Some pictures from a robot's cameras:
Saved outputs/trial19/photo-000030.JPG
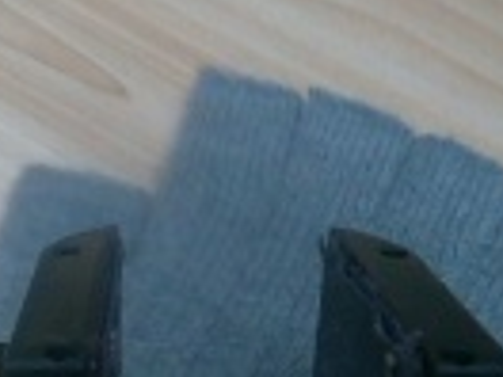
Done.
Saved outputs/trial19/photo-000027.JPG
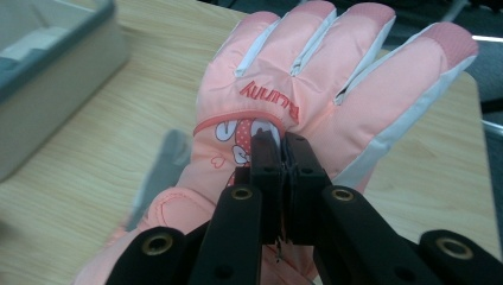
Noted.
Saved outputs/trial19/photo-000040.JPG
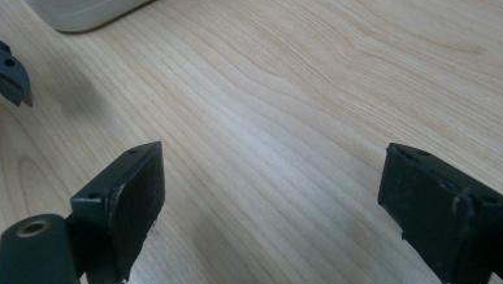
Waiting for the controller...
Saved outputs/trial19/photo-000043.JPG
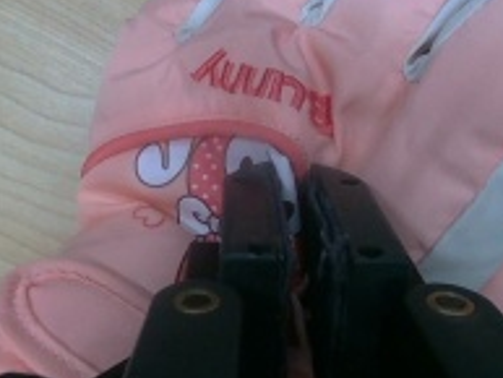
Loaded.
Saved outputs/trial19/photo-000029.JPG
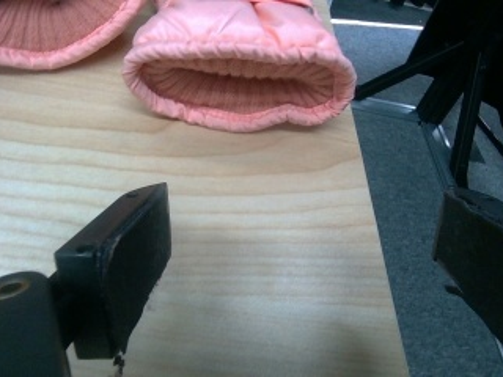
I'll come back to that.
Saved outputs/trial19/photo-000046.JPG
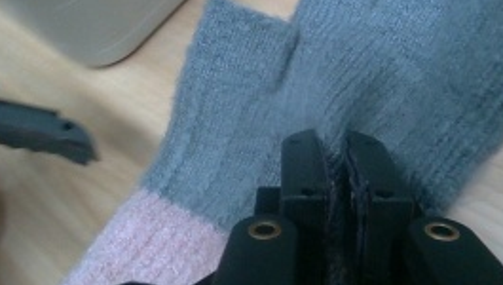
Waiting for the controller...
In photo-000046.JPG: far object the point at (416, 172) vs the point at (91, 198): The point at (91, 198)
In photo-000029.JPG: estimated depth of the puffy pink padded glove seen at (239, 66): 14.2 cm
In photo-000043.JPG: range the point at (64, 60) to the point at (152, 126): 9.9 cm
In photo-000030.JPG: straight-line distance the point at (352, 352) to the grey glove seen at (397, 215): 7.9 cm
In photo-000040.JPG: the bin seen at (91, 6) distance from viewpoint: 17.8 cm
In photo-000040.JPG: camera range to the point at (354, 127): 13.8 cm
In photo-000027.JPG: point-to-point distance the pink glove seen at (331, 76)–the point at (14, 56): 47.0 cm
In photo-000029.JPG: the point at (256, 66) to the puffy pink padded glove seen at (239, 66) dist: 0.7 cm
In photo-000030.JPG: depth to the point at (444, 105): 20.1 cm
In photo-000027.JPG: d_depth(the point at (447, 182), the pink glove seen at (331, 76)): 17.8 cm
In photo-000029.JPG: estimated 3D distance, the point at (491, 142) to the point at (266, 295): 145.1 cm
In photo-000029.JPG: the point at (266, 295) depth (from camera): 11.9 cm
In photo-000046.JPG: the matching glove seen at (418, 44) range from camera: 10.0 cm
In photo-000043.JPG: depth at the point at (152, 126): 10.1 cm
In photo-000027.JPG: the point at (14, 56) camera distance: 37.5 cm
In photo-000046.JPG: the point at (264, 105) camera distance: 11.4 cm
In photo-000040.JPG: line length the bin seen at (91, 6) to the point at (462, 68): 22.3 cm
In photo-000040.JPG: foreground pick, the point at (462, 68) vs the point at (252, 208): The point at (252, 208)
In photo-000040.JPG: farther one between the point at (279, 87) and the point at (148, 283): The point at (279, 87)
